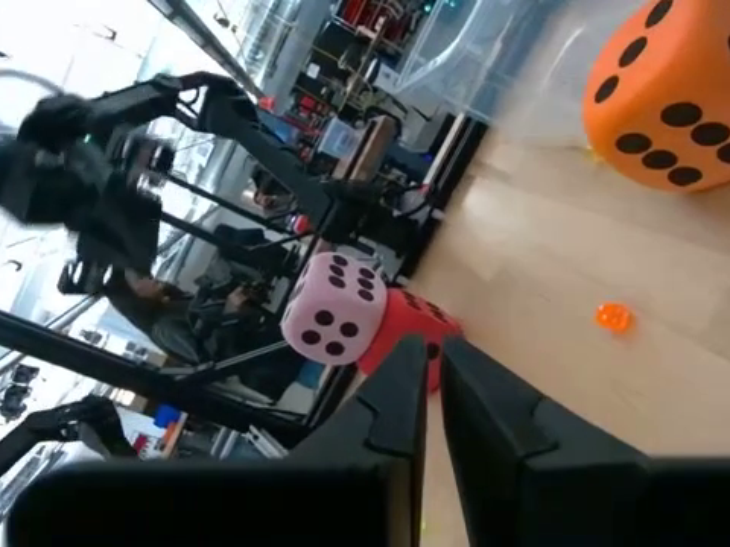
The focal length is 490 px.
### What's the distance from my viewpoint to the spot at pixel <428, 215> in cm?
Approx. 70 cm.

### Estimate the distance from the camera to the spot at pixel <501, 108>. Report lengths in cm.
Approx. 46 cm.

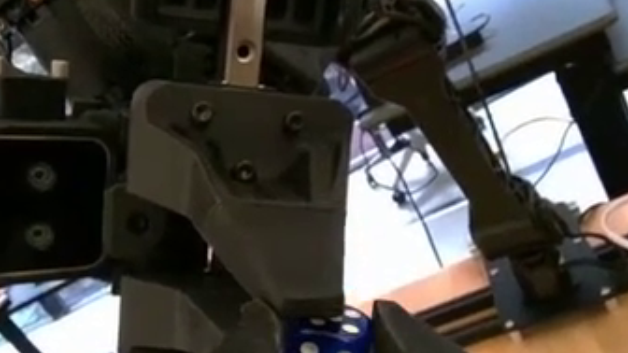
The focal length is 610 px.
### What's the distance from my viewpoint to the spot at pixel <520, 310> in cm?
Approx. 64 cm.

### Estimate the distance from the camera to the spot at pixel <292, 129>. Report lengths in cm.
Approx. 15 cm.

